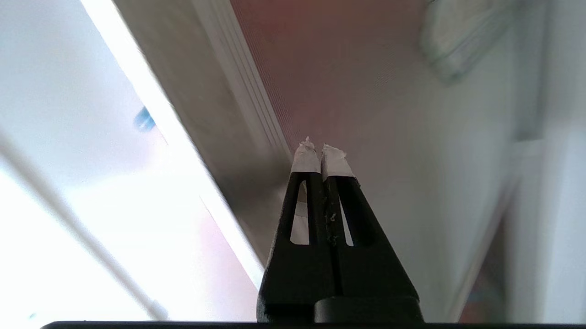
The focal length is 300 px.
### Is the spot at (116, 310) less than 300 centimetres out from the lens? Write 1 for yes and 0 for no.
1

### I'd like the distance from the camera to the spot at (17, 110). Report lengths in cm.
~81 centimetres

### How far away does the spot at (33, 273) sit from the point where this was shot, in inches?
~43 inches

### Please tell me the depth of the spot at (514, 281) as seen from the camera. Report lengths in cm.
~75 centimetres

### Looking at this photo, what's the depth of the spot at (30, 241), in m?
~1.01 metres

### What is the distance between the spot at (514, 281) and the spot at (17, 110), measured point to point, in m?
~1.41 metres

